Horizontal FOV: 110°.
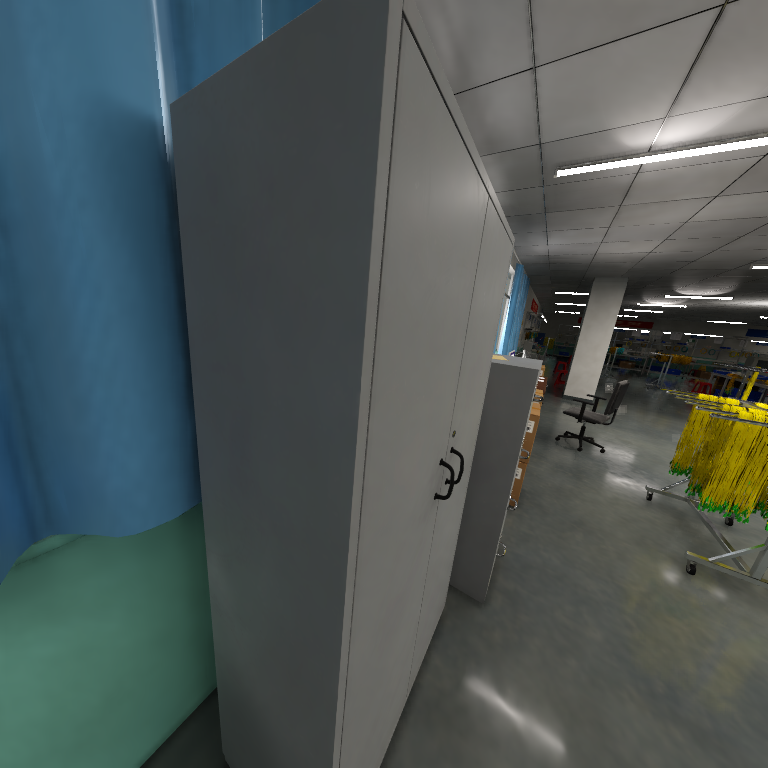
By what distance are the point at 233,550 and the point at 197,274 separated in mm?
590

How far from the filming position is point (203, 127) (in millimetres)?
426

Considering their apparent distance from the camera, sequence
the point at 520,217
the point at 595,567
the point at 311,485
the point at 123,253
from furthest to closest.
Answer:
the point at 520,217 > the point at 595,567 > the point at 123,253 > the point at 311,485

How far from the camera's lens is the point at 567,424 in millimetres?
4570

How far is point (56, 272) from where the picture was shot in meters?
0.451

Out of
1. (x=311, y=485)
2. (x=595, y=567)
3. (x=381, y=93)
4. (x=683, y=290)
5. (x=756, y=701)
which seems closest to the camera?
(x=381, y=93)

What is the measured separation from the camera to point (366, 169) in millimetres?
291

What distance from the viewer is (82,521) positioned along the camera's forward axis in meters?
0.566

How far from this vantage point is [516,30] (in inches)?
44.99

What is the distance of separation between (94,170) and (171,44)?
36.8cm

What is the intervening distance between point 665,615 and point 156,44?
2944mm

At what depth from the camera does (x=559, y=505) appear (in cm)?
239.9

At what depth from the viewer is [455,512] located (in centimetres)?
111.3

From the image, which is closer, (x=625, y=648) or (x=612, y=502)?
(x=625, y=648)

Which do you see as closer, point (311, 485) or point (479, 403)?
point (311, 485)

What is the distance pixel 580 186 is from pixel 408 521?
306.2 centimetres

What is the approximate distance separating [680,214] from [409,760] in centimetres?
438.9

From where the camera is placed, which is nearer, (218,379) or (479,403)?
(218,379)

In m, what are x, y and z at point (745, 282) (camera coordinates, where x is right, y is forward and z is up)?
(6.657, 4.965, 1.869)

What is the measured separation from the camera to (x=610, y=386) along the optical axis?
8.558 m

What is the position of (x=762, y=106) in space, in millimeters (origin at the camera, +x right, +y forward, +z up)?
(1943, 1384, 1425)

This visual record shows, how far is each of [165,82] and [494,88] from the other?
1.674 meters

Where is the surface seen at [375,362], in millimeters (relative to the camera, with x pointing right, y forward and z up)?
(-11, 359, 29)
